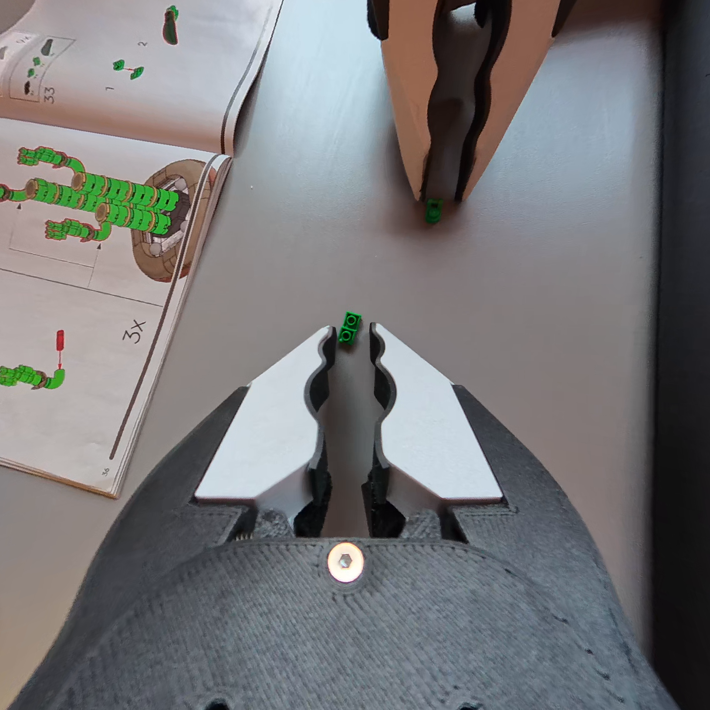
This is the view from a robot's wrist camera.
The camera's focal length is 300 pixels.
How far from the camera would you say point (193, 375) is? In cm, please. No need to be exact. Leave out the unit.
16

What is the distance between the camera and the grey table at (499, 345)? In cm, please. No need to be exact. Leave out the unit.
15

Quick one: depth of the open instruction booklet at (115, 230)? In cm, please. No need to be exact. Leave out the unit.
17

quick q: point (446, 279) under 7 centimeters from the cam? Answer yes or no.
No

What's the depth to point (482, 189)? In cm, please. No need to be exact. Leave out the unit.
17

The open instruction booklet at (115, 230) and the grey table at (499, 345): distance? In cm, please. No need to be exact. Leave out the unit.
22

